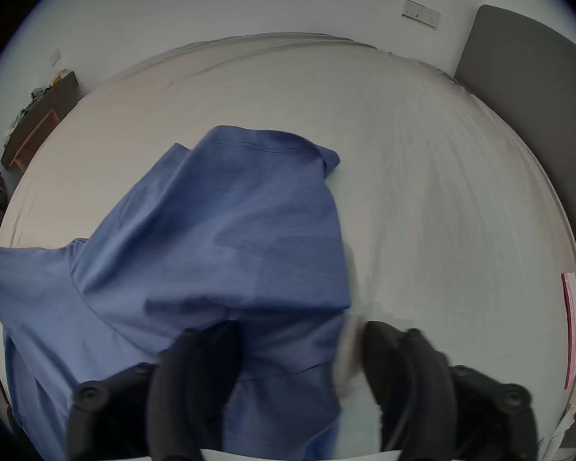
If you measured straight from the point at column 185, row 142 to the point at column 359, row 366 with a ruler, what would you get? Round it.
~26 cm.
I want the one farther from the camera, the point at column 185, row 142 or the point at column 359, row 366.
The point at column 185, row 142.
How far apart, point to point, are the point at column 338, row 81 and the point at column 410, row 101? Round it.
~13 cm.
the camera and the point at column 284, row 130 less than 9 cm apart?
No.
Checking: how far is the point at column 396, row 277 from the point at column 284, row 130? Round it.
~17 cm.
